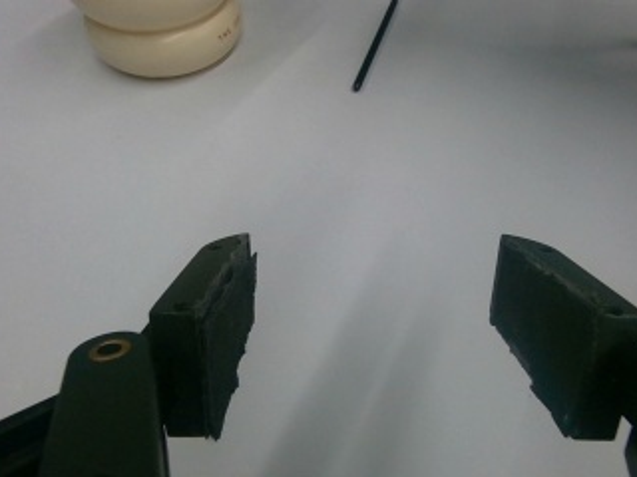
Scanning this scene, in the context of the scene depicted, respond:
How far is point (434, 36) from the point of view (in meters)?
0.320

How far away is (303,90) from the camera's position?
28.6cm

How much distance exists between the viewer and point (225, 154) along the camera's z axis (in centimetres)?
25.5

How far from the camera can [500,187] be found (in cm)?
24.0

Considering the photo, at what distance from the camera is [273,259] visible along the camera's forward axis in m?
0.215

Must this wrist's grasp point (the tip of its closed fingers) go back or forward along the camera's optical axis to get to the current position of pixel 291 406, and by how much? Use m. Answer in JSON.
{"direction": "forward", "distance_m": 0.064}

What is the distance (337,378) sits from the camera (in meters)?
0.183

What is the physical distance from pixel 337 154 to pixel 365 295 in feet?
0.303

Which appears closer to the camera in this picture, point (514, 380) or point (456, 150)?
point (514, 380)

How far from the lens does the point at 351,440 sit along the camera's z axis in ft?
0.555

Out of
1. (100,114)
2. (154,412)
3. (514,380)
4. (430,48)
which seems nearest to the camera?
(154,412)

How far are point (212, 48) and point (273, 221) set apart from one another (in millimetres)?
134

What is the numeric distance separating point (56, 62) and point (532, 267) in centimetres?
33.6

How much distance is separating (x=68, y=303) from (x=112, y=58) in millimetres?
167

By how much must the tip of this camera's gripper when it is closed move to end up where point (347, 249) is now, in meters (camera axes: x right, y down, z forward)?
(0.000, -0.002, 0.105)

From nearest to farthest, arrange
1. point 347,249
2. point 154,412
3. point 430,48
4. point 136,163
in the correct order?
point 154,412
point 347,249
point 136,163
point 430,48

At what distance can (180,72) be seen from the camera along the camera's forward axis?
0.286 metres

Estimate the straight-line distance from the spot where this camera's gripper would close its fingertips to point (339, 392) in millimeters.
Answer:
88

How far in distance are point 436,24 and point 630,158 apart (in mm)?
169

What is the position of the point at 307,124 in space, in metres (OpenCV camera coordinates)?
(-0.006, -0.071, 0.268)

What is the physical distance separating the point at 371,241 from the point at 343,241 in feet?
0.047

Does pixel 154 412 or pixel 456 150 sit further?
pixel 456 150

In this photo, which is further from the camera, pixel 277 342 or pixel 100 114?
pixel 100 114

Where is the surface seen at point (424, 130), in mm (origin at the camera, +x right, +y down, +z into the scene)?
(66, -67, 266)

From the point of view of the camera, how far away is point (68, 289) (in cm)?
20.7

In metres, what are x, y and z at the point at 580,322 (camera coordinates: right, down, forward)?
(0.045, 0.014, 0.071)

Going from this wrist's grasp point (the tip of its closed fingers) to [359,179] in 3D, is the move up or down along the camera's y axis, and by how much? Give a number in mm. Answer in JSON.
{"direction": "up", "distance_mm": 41}
